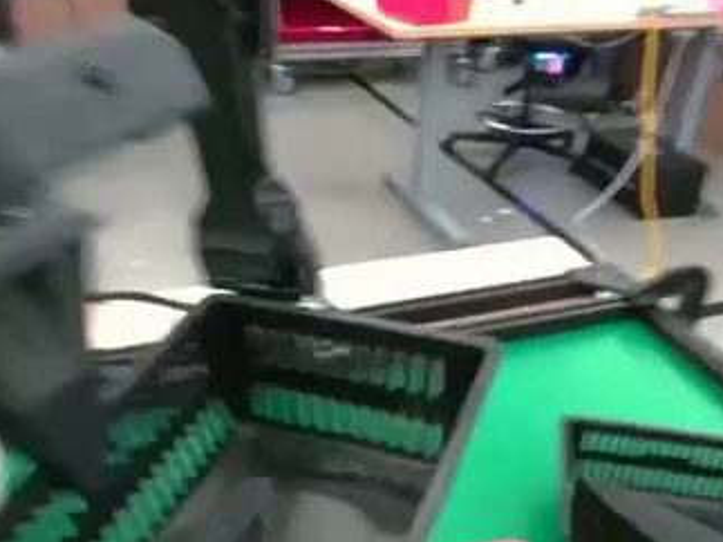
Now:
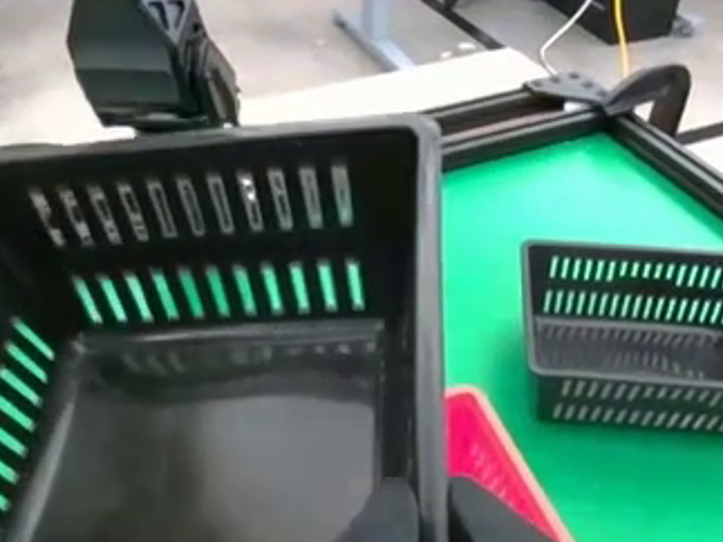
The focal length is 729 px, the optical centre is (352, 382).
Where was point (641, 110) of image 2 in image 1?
[667, 302]
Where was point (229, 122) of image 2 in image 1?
[309, 294]
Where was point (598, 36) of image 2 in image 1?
[628, 210]
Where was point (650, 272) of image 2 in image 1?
[673, 451]
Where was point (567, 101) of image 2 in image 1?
[602, 290]
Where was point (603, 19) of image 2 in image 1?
[633, 196]
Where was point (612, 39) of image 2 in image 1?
[640, 215]
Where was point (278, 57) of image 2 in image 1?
[331, 209]
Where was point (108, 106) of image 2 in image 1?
[220, 275]
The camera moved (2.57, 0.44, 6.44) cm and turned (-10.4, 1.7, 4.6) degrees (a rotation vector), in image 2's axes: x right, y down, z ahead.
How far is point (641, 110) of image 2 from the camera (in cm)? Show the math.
In image 1: (667, 302)
Lens distortion: small
Without the rotation = (667, 302) rotated by (10.4, -1.7, -4.6) degrees = (641, 140)
Parallax in y = 140 - 110 = 30 px
Pixels from centre = 140 - 382 = -242 px
Depth = (focal length · move down - pixels from centre · move ahead) / parallax = (729 · 0.44 - (-242) · 6.44) / 30 = (320.76 - (-1558.48)) / 30 = 1879.24 / 30 = 62.6 cm
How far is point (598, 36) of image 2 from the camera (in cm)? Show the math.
In image 1: (628, 210)
Lens distortion: small
Without the rotation = (628, 210) rotated by (10.4, -1.7, -4.6) degrees = (600, 43)
Parallax in y = 43 - 36 = 7 px, too small to triangulate
Depth ≈ 261.5 cm
